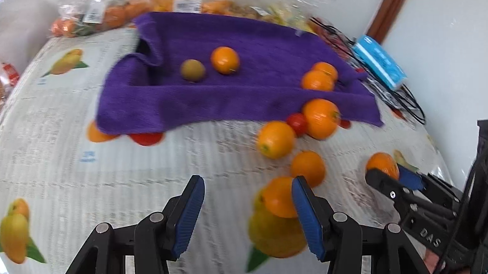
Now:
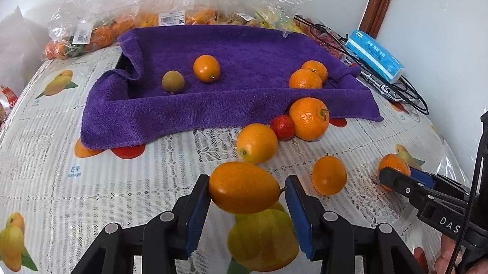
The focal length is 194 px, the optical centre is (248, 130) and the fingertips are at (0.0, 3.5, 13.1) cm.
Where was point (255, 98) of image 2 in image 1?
[274, 95]
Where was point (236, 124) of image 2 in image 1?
[254, 118]
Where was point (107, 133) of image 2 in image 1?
[125, 118]
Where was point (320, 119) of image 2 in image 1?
[331, 120]
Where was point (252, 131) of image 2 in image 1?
[274, 128]
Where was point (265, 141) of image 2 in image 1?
[285, 138]
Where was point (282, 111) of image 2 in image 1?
[297, 109]
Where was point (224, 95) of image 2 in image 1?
[246, 90]
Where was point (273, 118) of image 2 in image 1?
[289, 115]
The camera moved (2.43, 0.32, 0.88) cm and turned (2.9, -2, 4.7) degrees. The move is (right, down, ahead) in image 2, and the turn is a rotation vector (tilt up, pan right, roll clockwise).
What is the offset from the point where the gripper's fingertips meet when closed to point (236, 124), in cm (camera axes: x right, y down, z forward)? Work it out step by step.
Match in image 1: (254, 118)
Lens distortion: small
Without the rotation = (254, 118) rotated by (-2.9, 2, -4.7) degrees = (260, 127)
Disparity in x = 260 - 236 = 24 px
Pixels from centre = 260 - 248 = 12 px
Depth = (focal length × move right - pixels from centre × move ahead) / disparity = (194 × 2.43 - 12 × 0.88) / 24 = (471.42 - 10.56) / 24 = 460.86 / 24 = 19.2 cm
Right of the camera = (x - centre x) × depth / focal length = (236 - 248) × 19.2 / 194 = -1.2 cm
Down from the camera = (y - centre y) × depth / focal length = (124 - 130) × 19.2 / 194 = -0.6 cm
From the fingertips = (right, down, depth) - fingertips = (-1.2, -0.6, 19.2) - (0.0, 3.5, 13.1) = (-1.2, -4.1, 6.1) cm
If I closed now, would that point be between the fingertips? no
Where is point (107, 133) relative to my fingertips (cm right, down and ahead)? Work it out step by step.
Match in image 1: (125, 118)
Lens distortion: too large to triangulate
Estimated depth ≈ 14.2 cm
Right of the camera ≈ -12.7 cm
Down from the camera ≈ 0.3 cm
From the fingertips = (right, down, depth) - fingertips = (-12.7, 0.3, 14.2) - (0.0, 3.5, 13.1) = (-12.7, -3.2, 1.1) cm
If I closed now, would that point be between the fingertips? no
